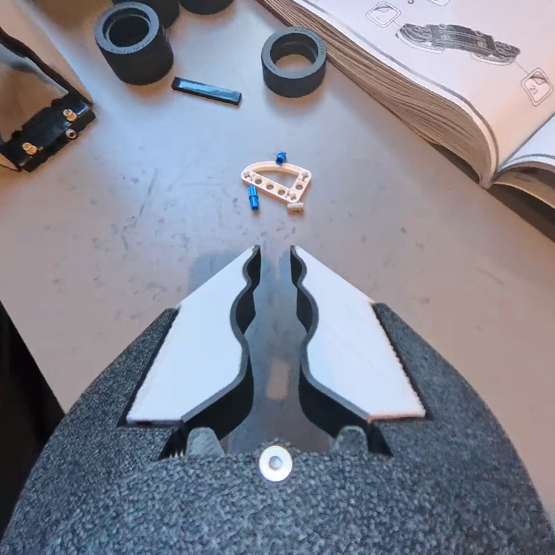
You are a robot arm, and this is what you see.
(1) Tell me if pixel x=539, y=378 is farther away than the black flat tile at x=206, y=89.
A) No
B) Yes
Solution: A)
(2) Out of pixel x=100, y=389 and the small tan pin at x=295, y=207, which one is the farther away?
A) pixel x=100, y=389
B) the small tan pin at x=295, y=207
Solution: B)
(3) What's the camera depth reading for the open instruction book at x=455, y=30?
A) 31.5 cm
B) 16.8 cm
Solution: B)
